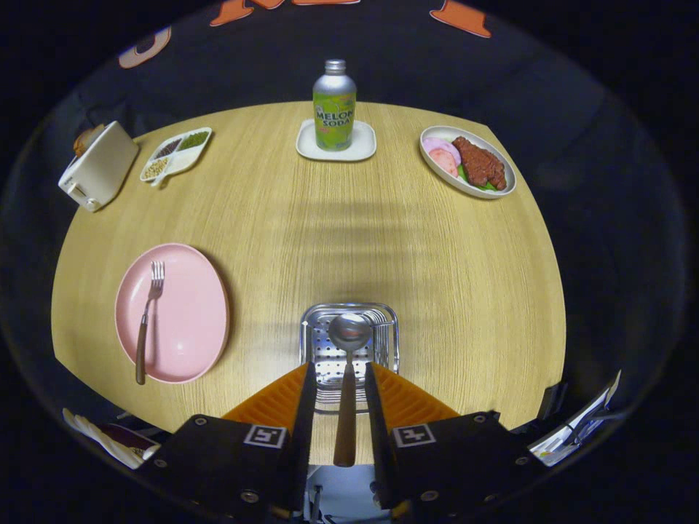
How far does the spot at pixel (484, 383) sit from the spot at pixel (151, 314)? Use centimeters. ~47.1 cm
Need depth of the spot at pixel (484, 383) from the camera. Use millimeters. It's 236 mm away.
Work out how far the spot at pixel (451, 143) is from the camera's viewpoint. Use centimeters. Around 38.5 cm.
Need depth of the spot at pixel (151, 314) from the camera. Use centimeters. About 24.3 cm from the camera.
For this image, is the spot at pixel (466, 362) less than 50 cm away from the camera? yes
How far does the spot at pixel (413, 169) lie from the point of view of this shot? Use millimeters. The depth is 372 mm.
